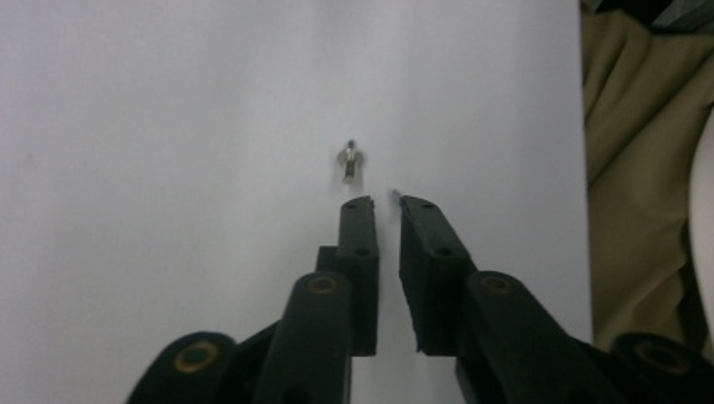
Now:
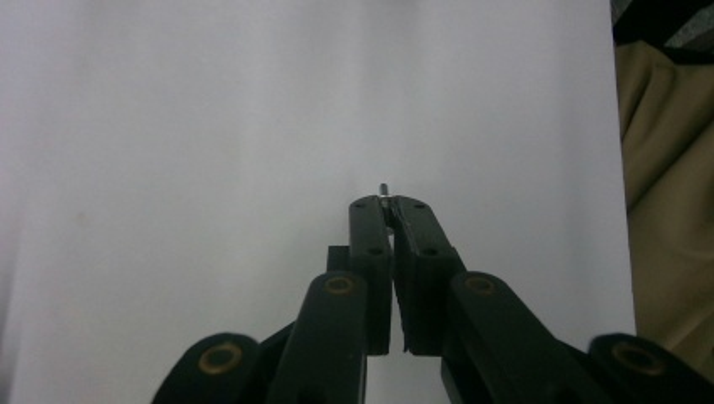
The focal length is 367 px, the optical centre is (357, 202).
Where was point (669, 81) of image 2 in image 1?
[643, 49]
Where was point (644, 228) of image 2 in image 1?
[613, 190]
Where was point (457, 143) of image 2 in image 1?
[420, 93]
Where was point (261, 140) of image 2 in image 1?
[223, 88]
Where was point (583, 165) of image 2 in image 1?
[546, 117]
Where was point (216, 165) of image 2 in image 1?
[176, 112]
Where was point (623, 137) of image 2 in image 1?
[596, 102]
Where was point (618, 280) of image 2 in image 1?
[578, 230]
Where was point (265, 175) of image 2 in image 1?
[225, 123]
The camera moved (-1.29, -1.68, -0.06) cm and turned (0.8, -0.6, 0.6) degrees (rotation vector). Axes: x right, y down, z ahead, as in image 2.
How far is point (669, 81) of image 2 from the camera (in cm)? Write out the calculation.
In image 1: (643, 49)
Lens distortion: small
Corrected for the turn = (643, 49) rotated by (-0.8, 0.6, -0.6) degrees = (646, 51)
Parallax in y = 51 - 81 = -30 px
Pixels from centre = 51 - 202 = -151 px
Depth = (focal length × move down - pixels from centre × move ahead) / parallax = (367 × (-1.68) - (-151) × (-0.06)) / (-30) = (-616.56 - 9.06) / (-30) = -625.62 / (-30) = 20.9 cm
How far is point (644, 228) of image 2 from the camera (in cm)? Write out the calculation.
In image 1: (613, 190)
Lens distortion: small
Corrected for the turn = (613, 190) rotated by (-0.8, 0.6, -0.6) degrees = (619, 192)
Parallax in y = 192 - 228 = -36 px
Pixels from centre = 192 - 202 = -10 px
Depth = (focal length × move down - pixels from centre × move ahead) / parallax = (367 × (-1.68) - (-10) × (-0.06)) / (-36) = (-616.56 - 0.6) / (-36) = -617.16 / (-36) = 17.1 cm
